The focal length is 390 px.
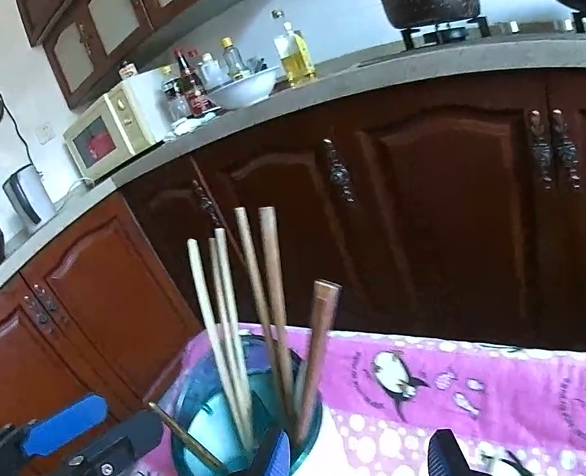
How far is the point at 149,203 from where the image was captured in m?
1.164

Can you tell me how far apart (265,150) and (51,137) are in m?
1.244

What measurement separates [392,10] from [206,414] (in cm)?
85.7

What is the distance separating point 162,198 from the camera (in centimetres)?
112.0

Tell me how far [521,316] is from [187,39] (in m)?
1.559

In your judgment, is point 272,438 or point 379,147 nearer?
point 272,438

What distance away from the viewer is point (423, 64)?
583mm

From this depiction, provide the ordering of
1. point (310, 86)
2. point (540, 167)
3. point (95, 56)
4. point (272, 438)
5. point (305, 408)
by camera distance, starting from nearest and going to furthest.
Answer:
point (272, 438) → point (305, 408) → point (540, 167) → point (310, 86) → point (95, 56)

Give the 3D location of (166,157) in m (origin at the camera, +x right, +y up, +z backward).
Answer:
(-0.341, 0.232, -1.005)

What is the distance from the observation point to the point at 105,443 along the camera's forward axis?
134 millimetres

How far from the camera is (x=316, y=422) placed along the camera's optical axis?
225 mm

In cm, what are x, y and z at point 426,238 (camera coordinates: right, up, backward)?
(27.5, 0.6, -77.6)

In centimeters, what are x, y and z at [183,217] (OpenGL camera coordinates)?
(-32.3, 7.2, -112.1)

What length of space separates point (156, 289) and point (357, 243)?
2.502 ft

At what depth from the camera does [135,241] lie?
1.238m

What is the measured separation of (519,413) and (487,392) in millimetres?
33

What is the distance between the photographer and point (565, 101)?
494mm

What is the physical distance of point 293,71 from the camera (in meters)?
1.091

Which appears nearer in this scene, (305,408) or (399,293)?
(305,408)

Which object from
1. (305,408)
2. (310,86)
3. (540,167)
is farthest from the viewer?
(310,86)

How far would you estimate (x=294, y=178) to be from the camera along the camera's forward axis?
0.866m

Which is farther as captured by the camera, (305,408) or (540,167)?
(540,167)

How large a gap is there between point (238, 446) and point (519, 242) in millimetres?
640
